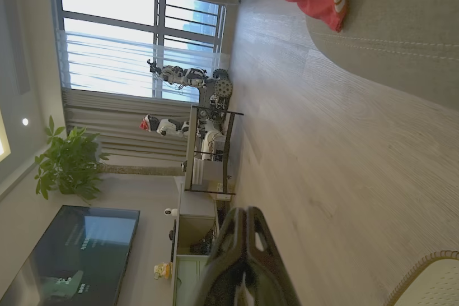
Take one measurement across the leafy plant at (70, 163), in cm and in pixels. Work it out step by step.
Physical span ≈ 80.6 cm
Opposite edges: (61, 192), (83, 128)
Apparent span = sqrt((83 - 61)^2 + (192 - 128)^2) = 68 px
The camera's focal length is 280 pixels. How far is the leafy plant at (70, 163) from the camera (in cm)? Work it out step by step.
Depth = focal length * physical span / apparent span = 280 * 80.6 / 68 = 331.9 cm
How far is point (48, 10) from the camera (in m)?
3.104
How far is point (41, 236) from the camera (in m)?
2.631
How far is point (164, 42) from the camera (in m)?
3.616
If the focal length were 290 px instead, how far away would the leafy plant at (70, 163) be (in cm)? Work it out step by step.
Depth = focal length * physical span / apparent span = 290 * 80.6 / 68 = 343.7 cm
